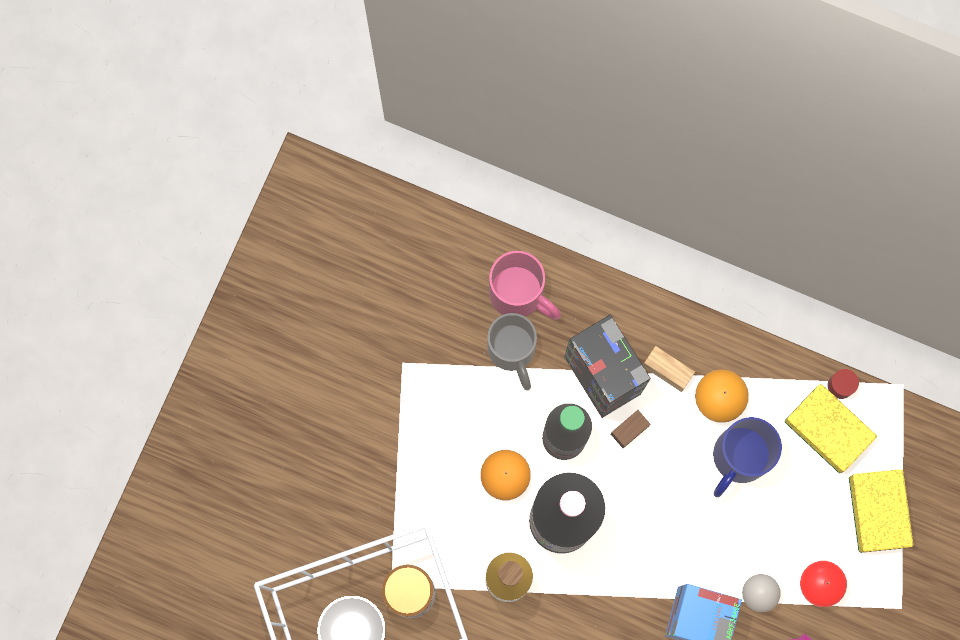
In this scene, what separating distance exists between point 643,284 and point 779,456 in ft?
1.034

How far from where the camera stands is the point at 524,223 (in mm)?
3556

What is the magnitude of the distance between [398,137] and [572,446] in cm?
121.5

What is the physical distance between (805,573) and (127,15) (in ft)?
5.740

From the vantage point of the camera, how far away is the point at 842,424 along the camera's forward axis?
2.624 m

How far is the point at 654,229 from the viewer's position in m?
3.533

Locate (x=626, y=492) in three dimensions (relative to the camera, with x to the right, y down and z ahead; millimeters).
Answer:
(198, 233, 2643)

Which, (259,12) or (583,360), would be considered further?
(259,12)

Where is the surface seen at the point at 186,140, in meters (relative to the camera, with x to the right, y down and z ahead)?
(-0.538, -0.329, 3.581)

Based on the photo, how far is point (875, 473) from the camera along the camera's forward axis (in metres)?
2.612

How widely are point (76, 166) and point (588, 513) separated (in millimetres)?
1574

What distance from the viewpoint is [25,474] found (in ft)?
11.410

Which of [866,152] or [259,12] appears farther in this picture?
[259,12]

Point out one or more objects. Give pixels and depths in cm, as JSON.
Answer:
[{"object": "can", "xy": [408, 591], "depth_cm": 249.9}, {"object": "block", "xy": [668, 369], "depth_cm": 263.8}]

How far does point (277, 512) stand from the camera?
2638mm

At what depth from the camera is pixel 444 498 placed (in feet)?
8.665

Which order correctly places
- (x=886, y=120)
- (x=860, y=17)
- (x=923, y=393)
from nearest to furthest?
(x=860, y=17) < (x=886, y=120) < (x=923, y=393)

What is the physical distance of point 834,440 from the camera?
262.1 cm
